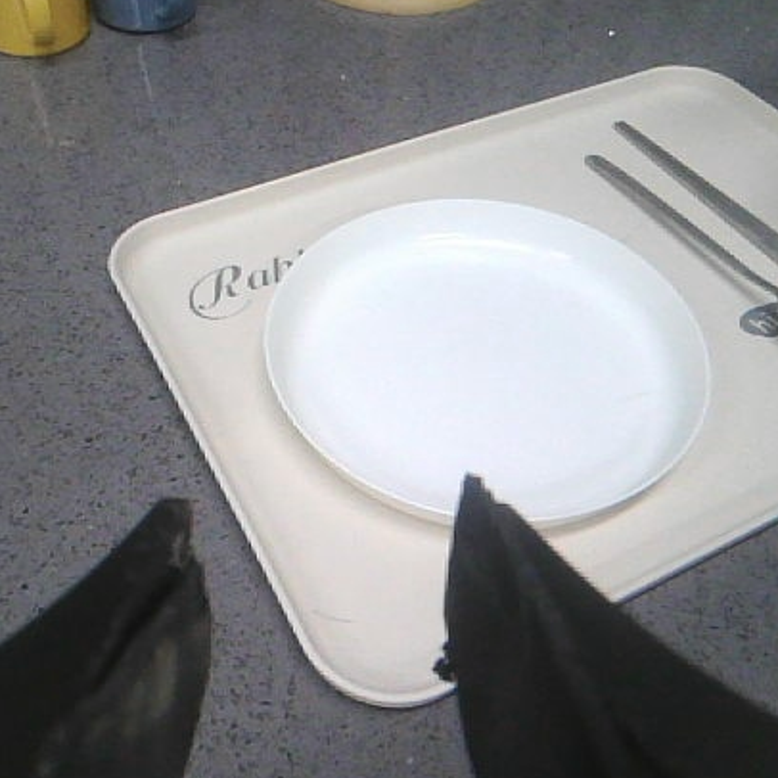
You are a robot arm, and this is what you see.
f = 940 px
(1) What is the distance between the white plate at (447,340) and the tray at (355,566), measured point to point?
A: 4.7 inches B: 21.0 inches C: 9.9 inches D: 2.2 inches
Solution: A
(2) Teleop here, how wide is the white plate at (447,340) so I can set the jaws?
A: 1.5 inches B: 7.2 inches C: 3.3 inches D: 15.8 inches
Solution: B
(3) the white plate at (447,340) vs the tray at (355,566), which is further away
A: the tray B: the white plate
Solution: B
